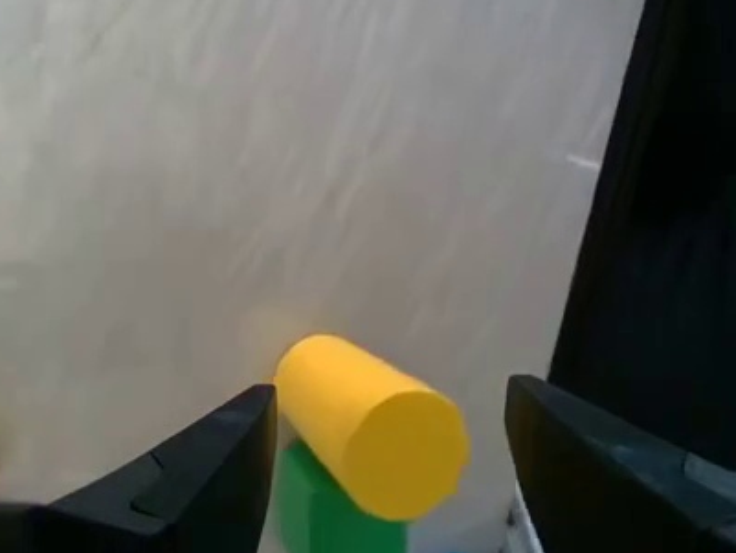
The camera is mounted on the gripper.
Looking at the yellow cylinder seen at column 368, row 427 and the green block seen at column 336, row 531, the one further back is the green block.
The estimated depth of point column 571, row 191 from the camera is 0.210 m.
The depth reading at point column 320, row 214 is 0.176 m.
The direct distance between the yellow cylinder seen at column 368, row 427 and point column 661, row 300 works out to 0.149 m.
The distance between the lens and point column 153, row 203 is 0.157 m.
